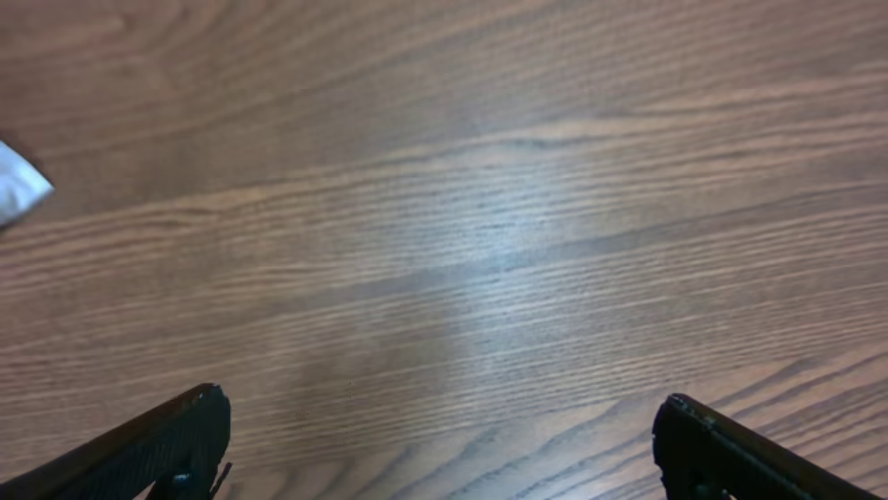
Could you estimate how far the cloth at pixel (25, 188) is from the fingertips of the gripper in centimetres? Use a full sentence.
=> Measured from the fingertips, the cloth is 28.9 centimeters away.
